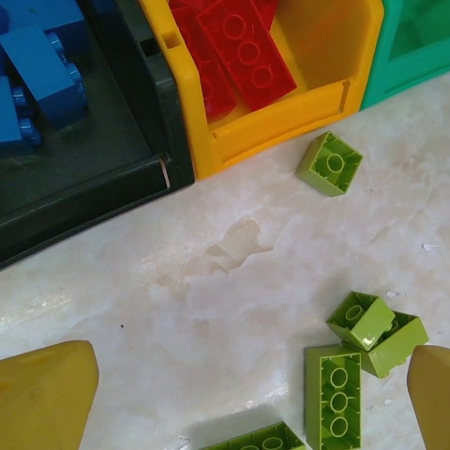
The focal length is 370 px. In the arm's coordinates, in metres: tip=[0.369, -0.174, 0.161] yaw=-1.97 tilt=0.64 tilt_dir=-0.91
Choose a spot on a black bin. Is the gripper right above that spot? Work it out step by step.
Black bin: at (77, 202)
Spot straight below the gripper: (170, 303)
Error right in the image ≈ -0.052 m
Error up in the image ≈ 0.055 m
Image right, in the arm's axes = (cos(yaw), sin(yaw)) = (cos(-1.97), sin(-1.97)) = (-0.389, -0.921)
Image up, in the arm's axes = (-sin(yaw), cos(yaw)) = (0.921, -0.389)
Move = error right × image right + error up × image up = -0.052 × (-0.389, -0.921) + 0.055 × (0.921, -0.389) = (0.071, 0.026) m
Goal = tip + move = (0.369, -0.174) + (0.071, 0.026) = (0.440, -0.148) m
Length of the move = √(0.071² + 0.026²) = 0.076 m
Lined up (within 0.02 m)? 0.076 ≥ 0.02, so no
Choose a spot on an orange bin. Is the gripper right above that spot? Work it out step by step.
Orange bin: at (265, 122)
Spot straight below the gripper: (170, 303)
Error right in the image ≈ 0.044 m
Error up in the image ≈ 0.107 m
Image right, in the arm's axes = (cos(yaw), sin(yaw)) = (cos(-1.97), sin(-1.97)) = (-0.389, -0.921)
Image up, in the arm's axes = (-sin(yaw), cos(yaw)) = (0.921, -0.389)
Move = error right × image right + error up × image up = 0.044 × (-0.389, -0.921) + 0.107 × (0.921, -0.389) = (0.081, -0.082) m
Goal = tip + move = (0.369, -0.174) + (0.081, -0.082) = (0.450, -0.256) m
Length of the move = √(0.081² + (-0.082)²) = 0.115 m
Lined up (within 0.02 m)? 0.115 ≥ 0.02, so no
